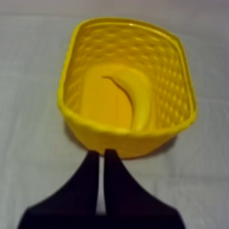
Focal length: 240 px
> What depth would a depth sensor at the camera report for the yellow basket near [126, 137]?
26.7 centimetres
> Say whether the point at [88, 112] is located less than 100 centimetres from the camera that shot this. Write 1 for yes and 0 for no.
1
> How far do you reckon the point at [183, 20] is from the yellow basket near [126, 137]?
40.9 centimetres
